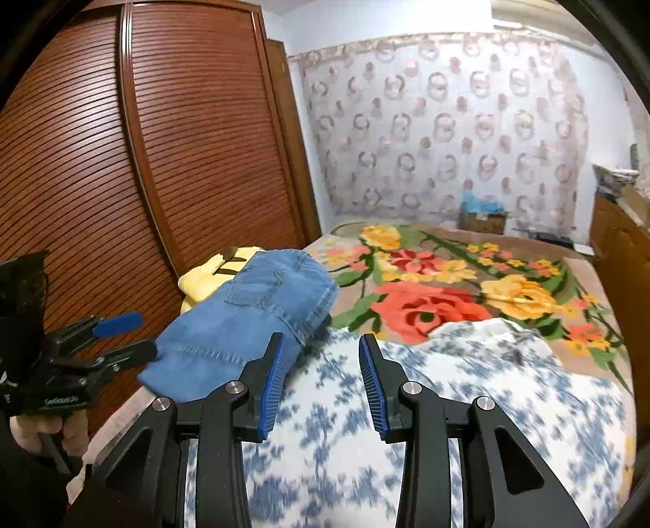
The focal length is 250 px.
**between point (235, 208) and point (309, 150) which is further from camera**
point (309, 150)

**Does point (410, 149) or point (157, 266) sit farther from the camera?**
point (410, 149)

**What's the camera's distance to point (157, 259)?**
26.8 in

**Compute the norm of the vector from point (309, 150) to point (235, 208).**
55.0 in

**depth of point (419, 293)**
29.0 in

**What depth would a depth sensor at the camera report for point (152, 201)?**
24.5 in

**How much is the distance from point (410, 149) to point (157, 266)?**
70.6 in

